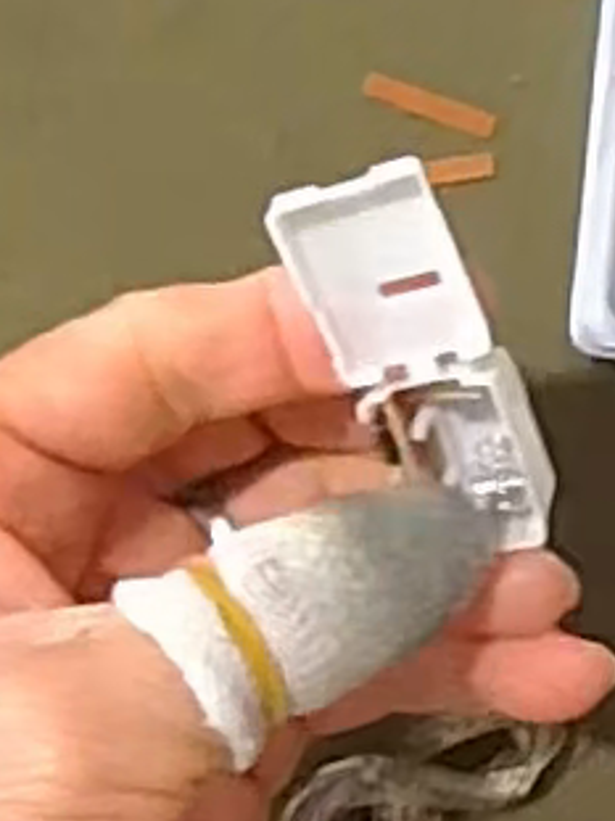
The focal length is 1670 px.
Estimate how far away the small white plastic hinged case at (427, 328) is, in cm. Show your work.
Endpoints: (339, 182), (512, 550)
True span ≈ 5.1 cm
Span in the image = √((512 − 339)² + (550 − 182)²) = 407 px
Distance = focal length × true span / span in the image = 1670 × 5.1 / 407 = 20.9 cm
